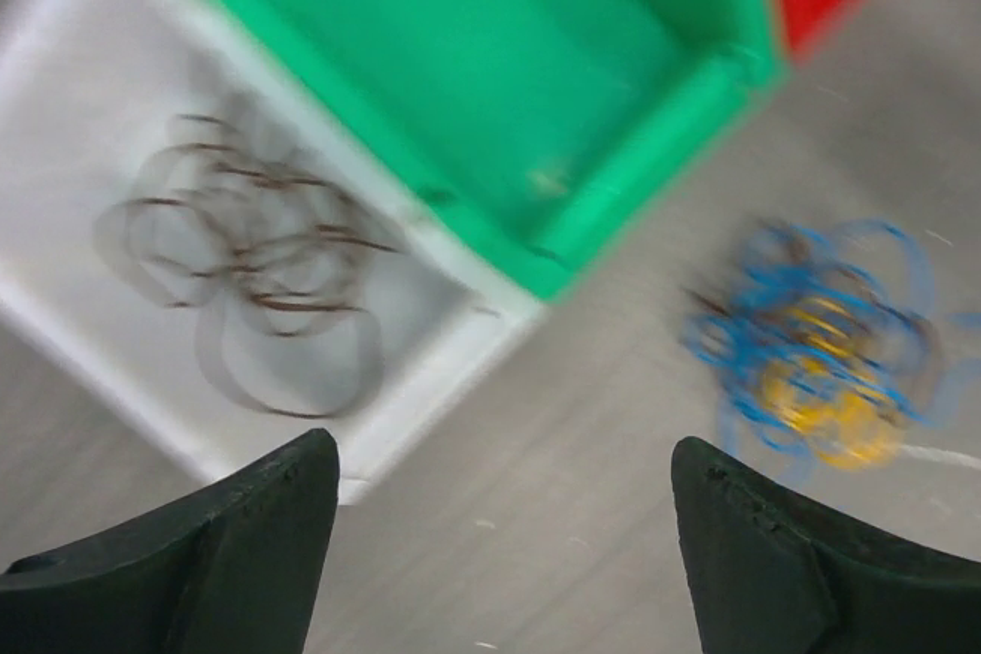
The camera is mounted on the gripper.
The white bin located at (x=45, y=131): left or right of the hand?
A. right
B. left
B
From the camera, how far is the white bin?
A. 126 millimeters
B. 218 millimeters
B
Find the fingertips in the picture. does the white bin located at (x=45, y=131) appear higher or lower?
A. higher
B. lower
A
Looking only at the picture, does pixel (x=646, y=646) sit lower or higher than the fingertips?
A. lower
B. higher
A
